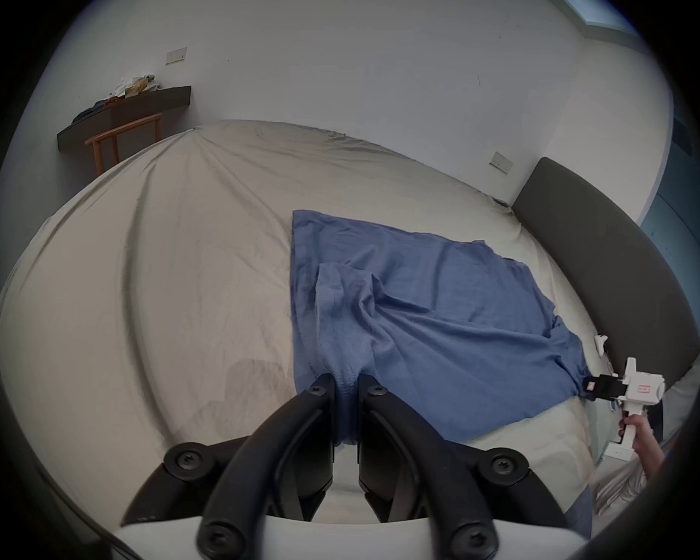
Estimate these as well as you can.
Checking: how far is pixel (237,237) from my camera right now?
Roughly 27.4 cm from the viewpoint.
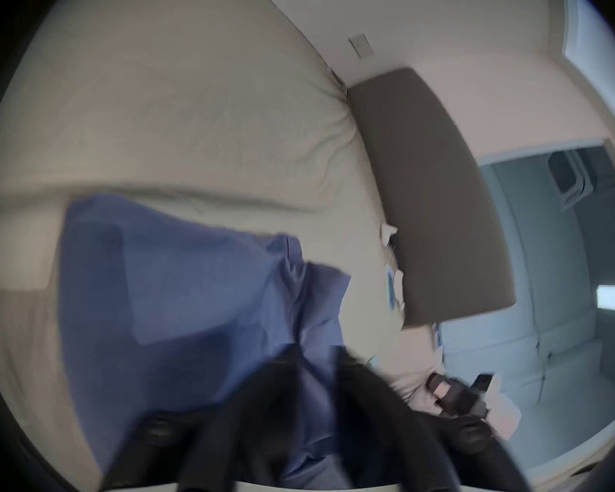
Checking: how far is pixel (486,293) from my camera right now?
Roughly 56.4 cm from the viewpoint.
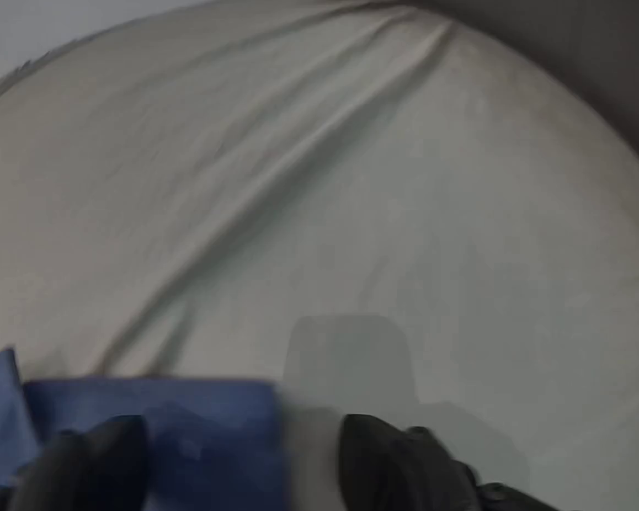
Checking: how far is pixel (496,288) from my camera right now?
Roughly 13.4 cm from the viewpoint.
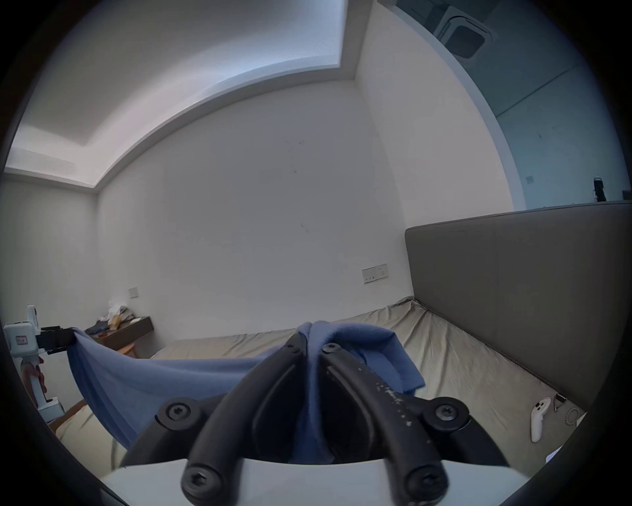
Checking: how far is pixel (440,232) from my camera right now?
Roughly 73.7 cm from the viewpoint.
